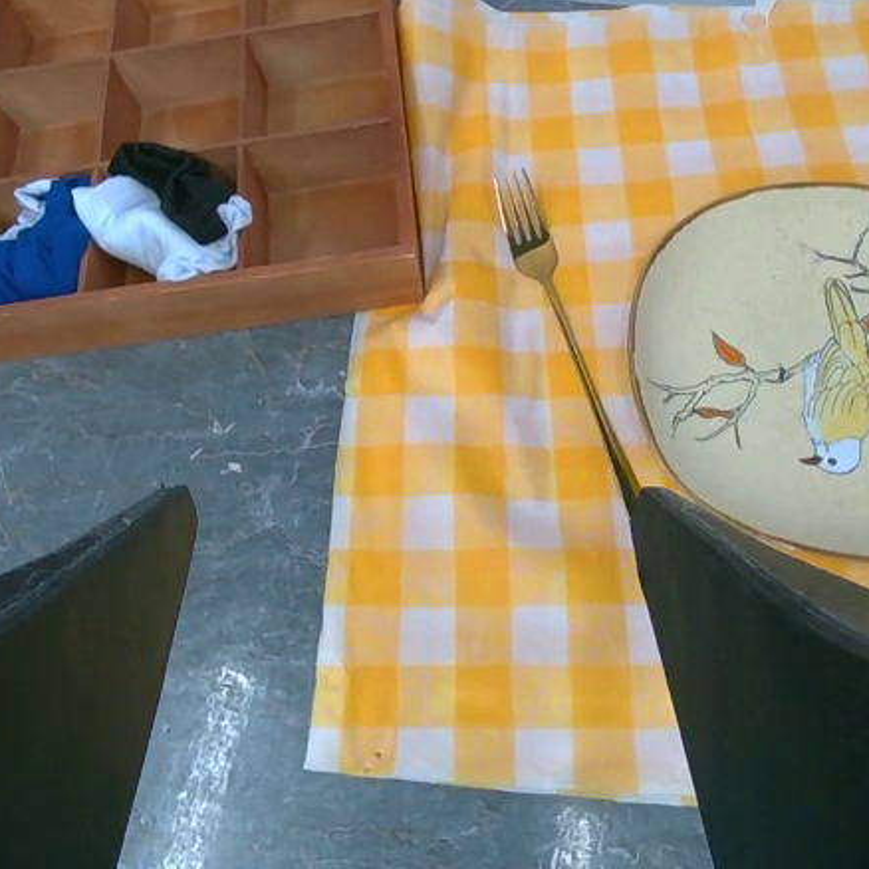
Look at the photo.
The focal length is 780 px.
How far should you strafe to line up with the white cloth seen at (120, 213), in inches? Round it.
left by 6 in
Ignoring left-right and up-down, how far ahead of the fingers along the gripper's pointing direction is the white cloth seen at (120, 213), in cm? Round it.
26 cm
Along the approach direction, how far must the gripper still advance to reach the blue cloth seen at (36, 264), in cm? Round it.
24 cm
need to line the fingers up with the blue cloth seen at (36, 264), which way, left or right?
left
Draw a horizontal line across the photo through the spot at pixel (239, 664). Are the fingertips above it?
yes
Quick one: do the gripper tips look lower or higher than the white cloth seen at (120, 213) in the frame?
lower
